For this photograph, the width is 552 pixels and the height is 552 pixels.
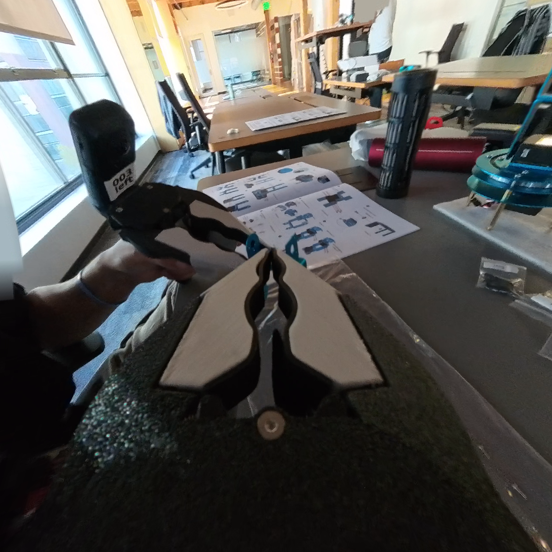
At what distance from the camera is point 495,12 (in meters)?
3.442

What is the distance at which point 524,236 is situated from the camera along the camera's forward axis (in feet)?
1.032

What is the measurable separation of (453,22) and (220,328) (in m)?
6.532

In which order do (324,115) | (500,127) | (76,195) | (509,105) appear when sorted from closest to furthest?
1. (500,127)
2. (324,115)
3. (509,105)
4. (76,195)

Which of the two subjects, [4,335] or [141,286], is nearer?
[4,335]

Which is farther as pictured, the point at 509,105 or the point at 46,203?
the point at 46,203

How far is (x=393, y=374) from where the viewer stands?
66mm

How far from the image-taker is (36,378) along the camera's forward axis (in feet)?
0.879

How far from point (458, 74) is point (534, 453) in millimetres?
2007

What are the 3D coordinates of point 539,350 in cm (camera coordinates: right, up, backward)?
(23.2, -6.6, -21.0)

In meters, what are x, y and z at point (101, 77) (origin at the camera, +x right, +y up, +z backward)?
(-2.474, 2.796, -3.288)

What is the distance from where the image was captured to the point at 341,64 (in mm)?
2635

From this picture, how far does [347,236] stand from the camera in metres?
0.377

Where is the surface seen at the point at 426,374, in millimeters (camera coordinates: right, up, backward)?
(43, -28, -67)

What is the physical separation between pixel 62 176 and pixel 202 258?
3.017m

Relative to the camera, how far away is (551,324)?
0.734ft

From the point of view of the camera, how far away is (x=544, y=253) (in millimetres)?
287

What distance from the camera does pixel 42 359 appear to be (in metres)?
0.289

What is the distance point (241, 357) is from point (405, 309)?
24.5 cm

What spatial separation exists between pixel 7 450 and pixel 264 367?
0.239m

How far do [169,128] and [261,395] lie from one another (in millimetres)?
4396

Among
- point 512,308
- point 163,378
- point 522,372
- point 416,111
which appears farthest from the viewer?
point 416,111
